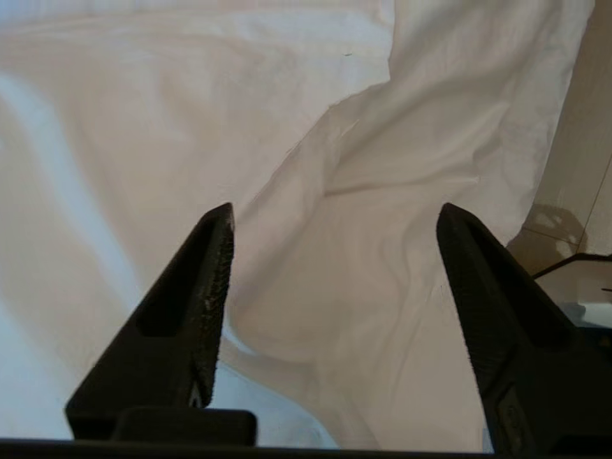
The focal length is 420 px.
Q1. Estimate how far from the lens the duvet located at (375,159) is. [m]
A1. Roughly 0.305m from the viewpoint.

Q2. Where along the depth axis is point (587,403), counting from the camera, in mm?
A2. It's roughly 73mm from the lens.

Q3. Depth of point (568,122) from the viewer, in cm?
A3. Roughly 73.0cm.

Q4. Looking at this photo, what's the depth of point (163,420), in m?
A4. I'd estimate 0.063m.

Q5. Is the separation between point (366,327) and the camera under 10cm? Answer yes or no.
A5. No

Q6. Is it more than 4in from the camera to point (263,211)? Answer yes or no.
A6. Yes

